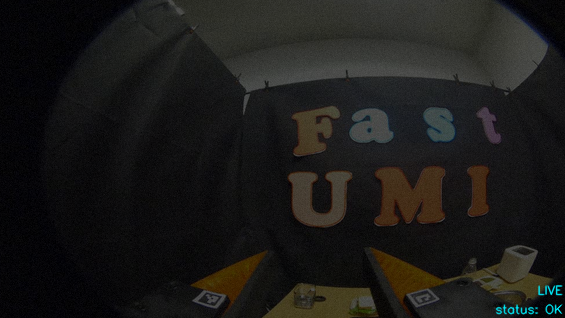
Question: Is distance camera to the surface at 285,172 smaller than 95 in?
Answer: yes

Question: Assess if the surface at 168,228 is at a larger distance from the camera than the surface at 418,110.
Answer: no

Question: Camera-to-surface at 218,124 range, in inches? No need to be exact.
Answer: 37

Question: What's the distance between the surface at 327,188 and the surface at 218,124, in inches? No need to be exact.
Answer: 27

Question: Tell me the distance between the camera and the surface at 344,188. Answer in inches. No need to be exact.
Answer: 33

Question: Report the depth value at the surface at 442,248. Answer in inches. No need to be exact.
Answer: 21

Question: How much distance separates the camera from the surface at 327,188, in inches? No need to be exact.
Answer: 35

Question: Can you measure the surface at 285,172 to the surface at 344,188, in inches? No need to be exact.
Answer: 14

